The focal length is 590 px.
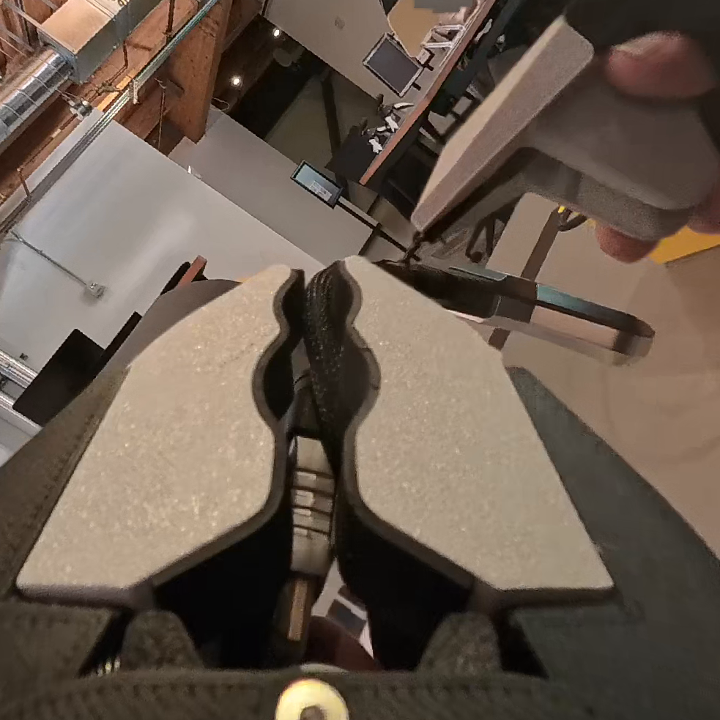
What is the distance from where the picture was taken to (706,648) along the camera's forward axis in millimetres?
63

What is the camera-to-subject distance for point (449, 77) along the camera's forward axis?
2.470 metres

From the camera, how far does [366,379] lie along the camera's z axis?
0.310 feet

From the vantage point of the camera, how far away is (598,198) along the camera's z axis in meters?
0.182

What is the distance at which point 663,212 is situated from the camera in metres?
0.179

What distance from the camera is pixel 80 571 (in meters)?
0.064

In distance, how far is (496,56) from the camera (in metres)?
3.511

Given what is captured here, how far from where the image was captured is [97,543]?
0.067 m

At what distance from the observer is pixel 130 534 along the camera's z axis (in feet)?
0.224
